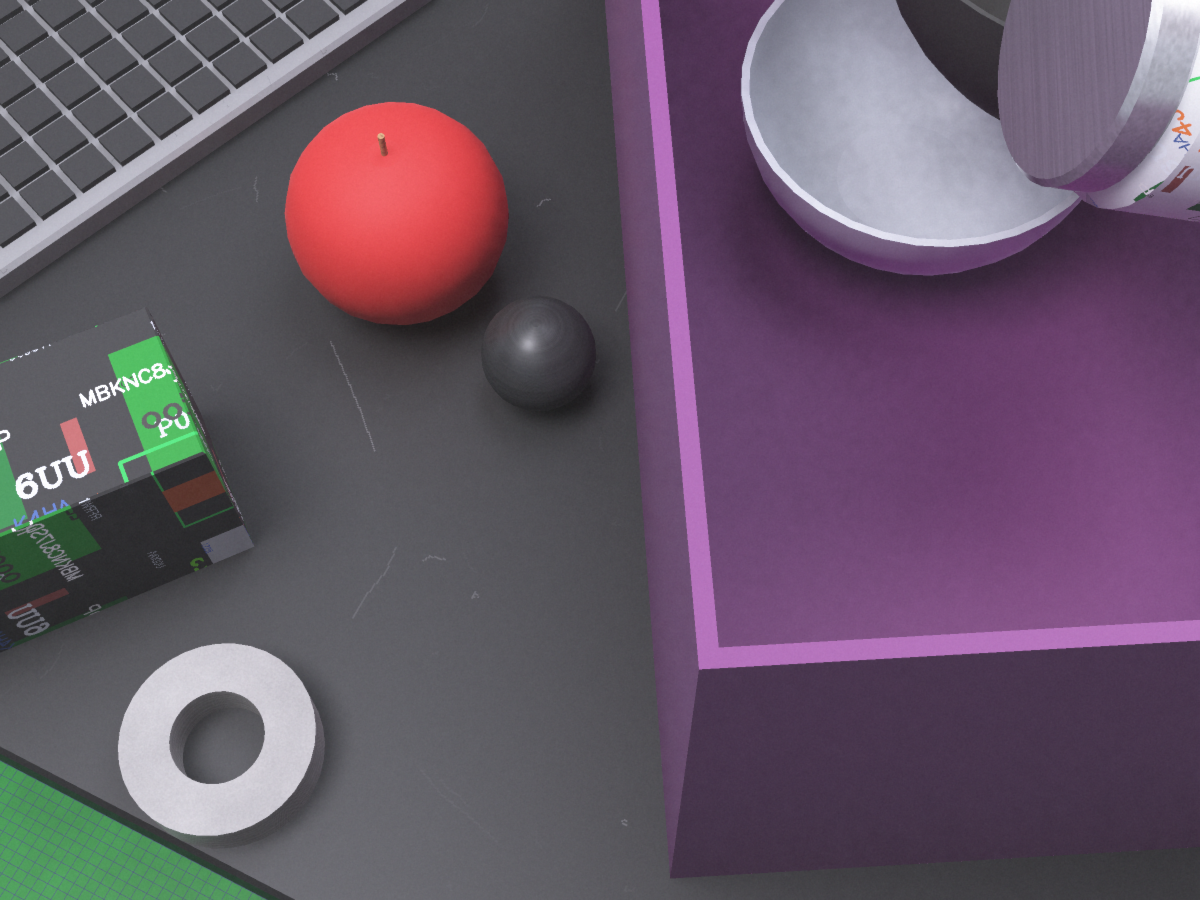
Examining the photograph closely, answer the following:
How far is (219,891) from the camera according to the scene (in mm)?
1250

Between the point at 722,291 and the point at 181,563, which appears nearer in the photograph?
the point at 181,563

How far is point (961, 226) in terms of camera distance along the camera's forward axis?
64.6cm

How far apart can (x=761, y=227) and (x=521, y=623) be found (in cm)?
19.0

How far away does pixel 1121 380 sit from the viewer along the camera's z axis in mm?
621

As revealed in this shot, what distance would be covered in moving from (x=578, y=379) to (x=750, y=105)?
12.0cm

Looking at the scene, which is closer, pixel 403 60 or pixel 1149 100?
pixel 1149 100

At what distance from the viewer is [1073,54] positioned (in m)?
0.431

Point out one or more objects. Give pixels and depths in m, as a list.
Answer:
- bowl [883, 144]: 0.665 m

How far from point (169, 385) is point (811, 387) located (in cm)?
23.7

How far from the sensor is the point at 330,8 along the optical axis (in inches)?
27.02

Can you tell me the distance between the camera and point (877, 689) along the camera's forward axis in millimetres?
366

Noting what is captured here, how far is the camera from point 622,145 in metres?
0.603

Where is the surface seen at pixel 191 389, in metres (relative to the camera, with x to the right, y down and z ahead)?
(-0.157, -0.023, 0.627)

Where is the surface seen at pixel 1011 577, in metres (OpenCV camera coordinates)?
(0.148, 0.046, 0.586)

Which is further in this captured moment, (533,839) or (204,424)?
(204,424)

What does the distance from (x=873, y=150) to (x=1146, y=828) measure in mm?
289

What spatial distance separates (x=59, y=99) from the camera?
2.192 ft
